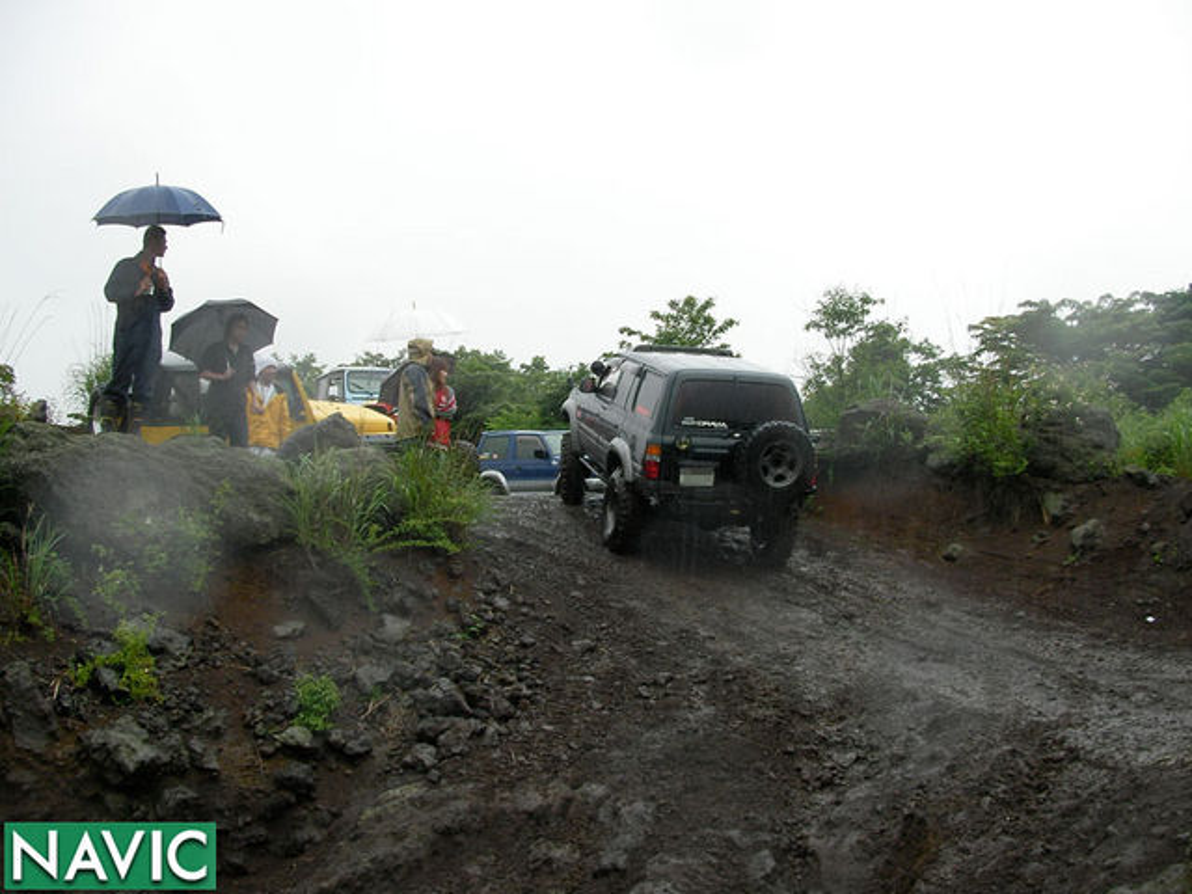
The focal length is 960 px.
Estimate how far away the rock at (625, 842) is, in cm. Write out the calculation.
Edges: (634, 800), (618, 872)
Physical size ≈ 38.1 cm
Apparent size = sqrt((634 - 618)^2 + (872 - 800)^2) = 74 px
Distance = focal length * physical size / apparent size = 960 * 38.1 / 74 = 494.3 cm
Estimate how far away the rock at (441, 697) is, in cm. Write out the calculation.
Edges: (411, 695), (465, 698)
Physical size ≈ 33.0 cm
Apparent size = sqrt((465 - 411)^2 + (698 - 695)^2) = 54 px
Distance = focal length * physical size / apparent size = 960 * 33.0 / 54 = 586.7 cm
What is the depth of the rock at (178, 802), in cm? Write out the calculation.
Edges: (156, 804), (200, 804)
Physical size ≈ 21.6 cm
Apparent size = 200 - 156 = 44 px
Distance = focal length * physical size / apparent size = 960 * 21.6 / 44 = 471.3 cm
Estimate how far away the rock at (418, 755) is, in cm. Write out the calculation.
Edges: (401, 759), (438, 759)
Physical size ≈ 20.6 cm
Apparent size = 438 - 401 = 37 px
Distance = focal length * physical size / apparent size = 960 * 20.6 / 37 = 534.5 cm
